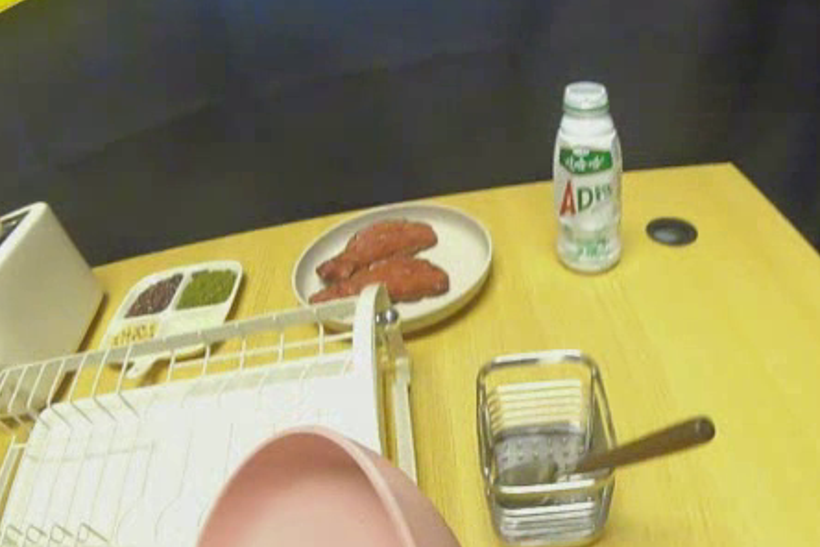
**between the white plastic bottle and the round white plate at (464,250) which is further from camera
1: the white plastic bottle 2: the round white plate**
2

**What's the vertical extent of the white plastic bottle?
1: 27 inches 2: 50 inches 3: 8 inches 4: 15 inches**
3

